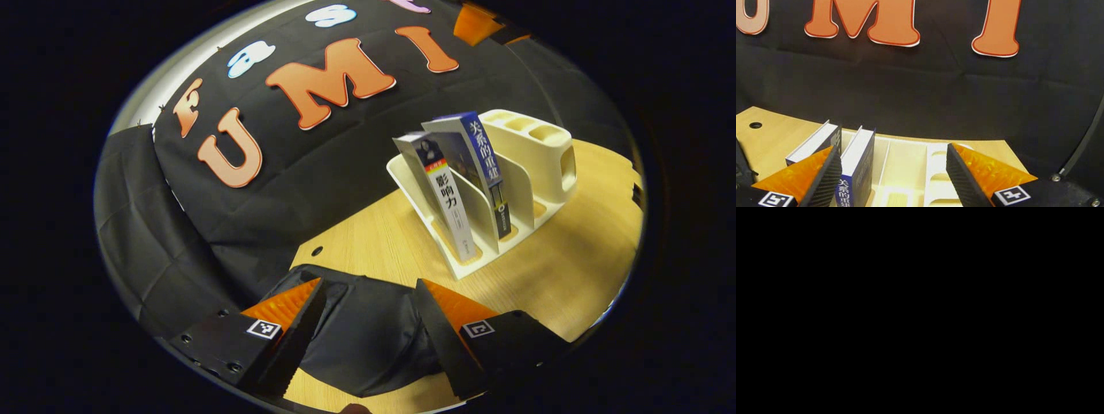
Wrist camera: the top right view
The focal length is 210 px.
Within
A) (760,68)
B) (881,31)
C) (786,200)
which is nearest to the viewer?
(786,200)

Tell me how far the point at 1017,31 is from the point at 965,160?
54.4cm

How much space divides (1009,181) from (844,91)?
627mm

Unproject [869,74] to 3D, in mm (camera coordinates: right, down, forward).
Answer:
(-153, -99, 605)

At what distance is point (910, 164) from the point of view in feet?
1.456

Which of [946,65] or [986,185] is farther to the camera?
[946,65]

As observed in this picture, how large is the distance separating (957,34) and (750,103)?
37.50 inches

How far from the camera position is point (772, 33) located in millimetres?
536

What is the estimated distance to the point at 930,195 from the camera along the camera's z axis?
0.311 metres

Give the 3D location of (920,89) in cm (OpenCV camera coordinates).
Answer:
(0.3, -5.0, 63.2)

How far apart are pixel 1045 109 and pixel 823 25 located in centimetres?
84.1

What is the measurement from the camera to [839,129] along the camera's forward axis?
0.363 metres

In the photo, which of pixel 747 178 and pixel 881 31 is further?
pixel 881 31

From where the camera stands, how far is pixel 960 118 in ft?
2.287

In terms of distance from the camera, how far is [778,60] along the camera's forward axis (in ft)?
1.946

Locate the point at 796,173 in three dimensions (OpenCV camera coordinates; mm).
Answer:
(-73, 54, 105)

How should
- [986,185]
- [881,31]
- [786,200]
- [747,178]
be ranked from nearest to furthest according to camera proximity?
[786,200], [986,185], [747,178], [881,31]

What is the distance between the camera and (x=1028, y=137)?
2.433 ft

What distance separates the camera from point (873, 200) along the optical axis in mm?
421

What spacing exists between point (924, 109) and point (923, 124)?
2.87 inches

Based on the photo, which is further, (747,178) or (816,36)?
(816,36)

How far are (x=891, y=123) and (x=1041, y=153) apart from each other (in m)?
0.686

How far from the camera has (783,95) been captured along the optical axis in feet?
2.235
